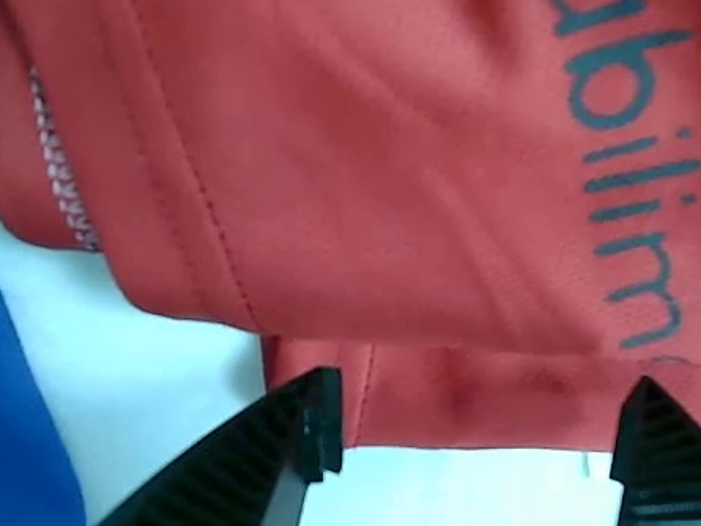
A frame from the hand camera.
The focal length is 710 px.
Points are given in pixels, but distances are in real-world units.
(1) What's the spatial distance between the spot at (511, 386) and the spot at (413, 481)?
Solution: 3.1 centimetres
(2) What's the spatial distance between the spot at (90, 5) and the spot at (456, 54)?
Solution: 5.7 centimetres
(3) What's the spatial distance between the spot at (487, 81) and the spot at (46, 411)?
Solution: 10.5 centimetres
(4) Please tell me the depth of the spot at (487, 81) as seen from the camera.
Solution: 11.8 centimetres
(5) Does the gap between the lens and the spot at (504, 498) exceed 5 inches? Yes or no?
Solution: yes
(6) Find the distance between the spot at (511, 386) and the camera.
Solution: 14.6 centimetres
